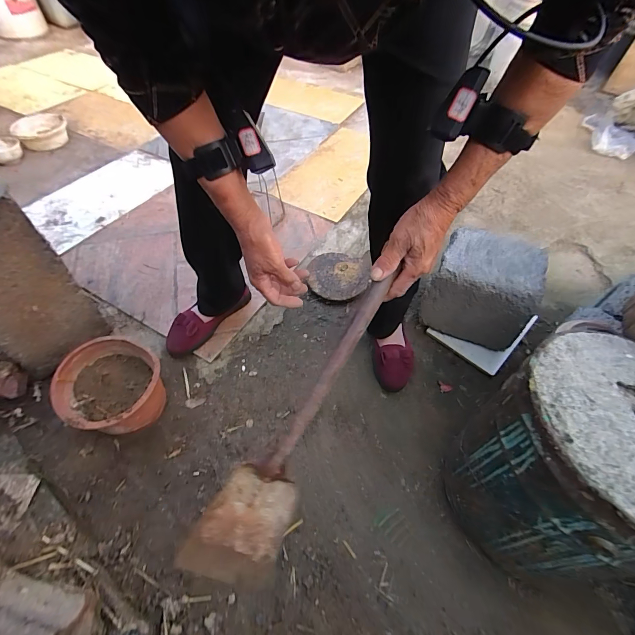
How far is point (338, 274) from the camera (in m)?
0.986
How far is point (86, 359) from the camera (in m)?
0.625
